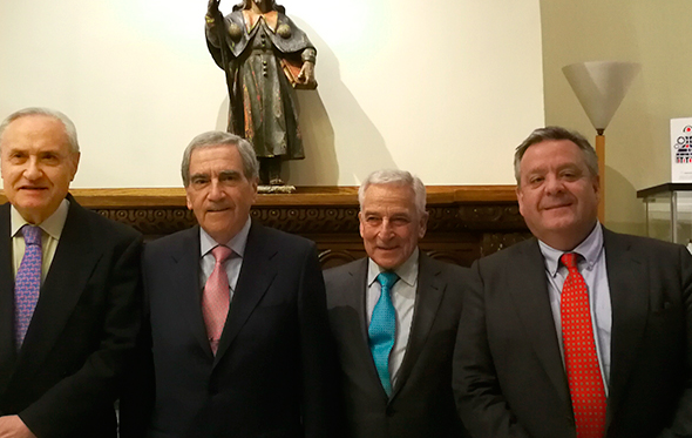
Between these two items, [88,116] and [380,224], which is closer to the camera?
[380,224]

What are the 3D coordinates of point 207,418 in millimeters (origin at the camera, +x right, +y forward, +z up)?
(-371, 1953, -532)

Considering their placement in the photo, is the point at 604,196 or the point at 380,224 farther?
the point at 604,196

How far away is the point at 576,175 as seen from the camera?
1.91 m

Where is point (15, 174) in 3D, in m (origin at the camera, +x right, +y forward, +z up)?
(-0.91, 1.98, 0.12)

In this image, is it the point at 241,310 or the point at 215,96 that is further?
the point at 215,96

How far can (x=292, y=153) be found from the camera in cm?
335

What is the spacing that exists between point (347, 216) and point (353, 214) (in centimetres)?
3

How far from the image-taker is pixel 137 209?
312 cm

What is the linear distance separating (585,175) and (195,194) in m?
1.08

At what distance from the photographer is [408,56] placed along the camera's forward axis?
3.60 m

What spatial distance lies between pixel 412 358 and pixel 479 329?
0.90 ft

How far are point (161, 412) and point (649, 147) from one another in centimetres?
324

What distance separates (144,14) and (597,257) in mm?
2653

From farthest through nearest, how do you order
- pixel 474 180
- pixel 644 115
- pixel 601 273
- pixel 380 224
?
1. pixel 644 115
2. pixel 474 180
3. pixel 380 224
4. pixel 601 273

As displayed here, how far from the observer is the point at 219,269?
209 cm

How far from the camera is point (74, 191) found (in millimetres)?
3327

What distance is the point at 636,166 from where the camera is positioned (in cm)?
417

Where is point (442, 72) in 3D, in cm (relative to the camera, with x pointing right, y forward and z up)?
(47, 358, 72)

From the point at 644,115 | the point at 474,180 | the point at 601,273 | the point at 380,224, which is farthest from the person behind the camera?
the point at 644,115

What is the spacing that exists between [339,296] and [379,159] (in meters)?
1.38

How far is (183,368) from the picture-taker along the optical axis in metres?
1.98

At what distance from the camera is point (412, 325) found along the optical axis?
2209mm
